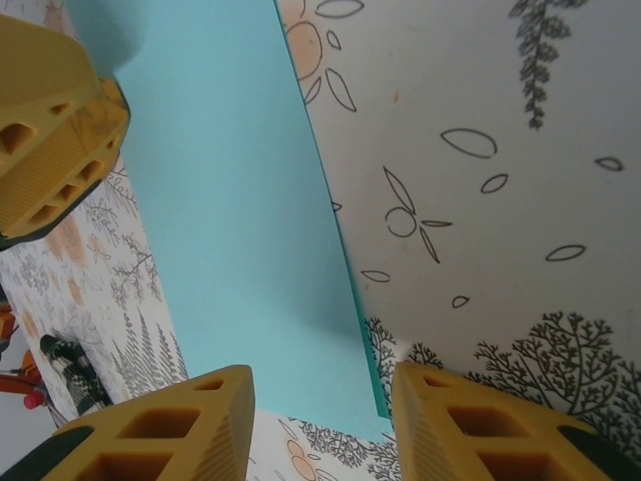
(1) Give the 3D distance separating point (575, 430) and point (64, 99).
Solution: Roughly 138 millimetres.
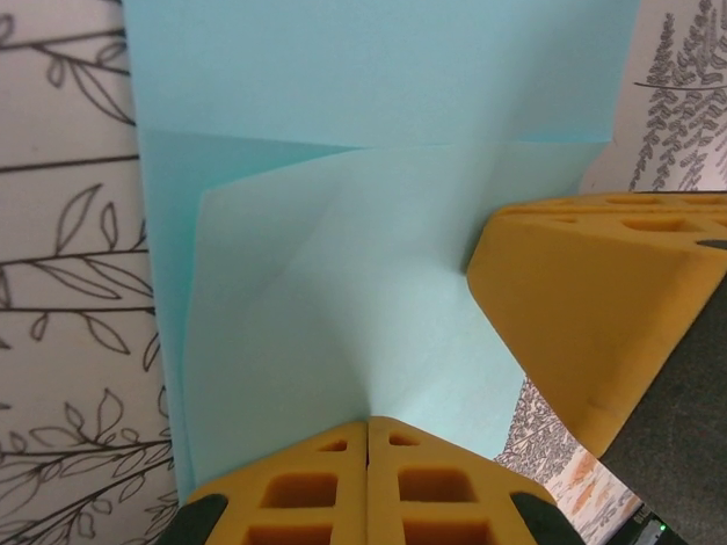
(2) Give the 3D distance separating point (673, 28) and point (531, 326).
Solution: Roughly 87 millimetres.
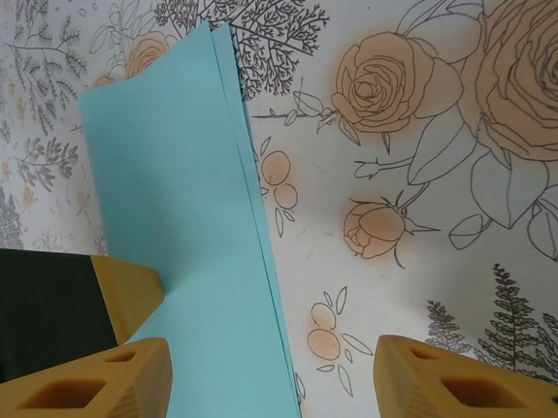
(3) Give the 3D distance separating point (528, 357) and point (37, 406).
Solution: Roughly 104 millimetres.
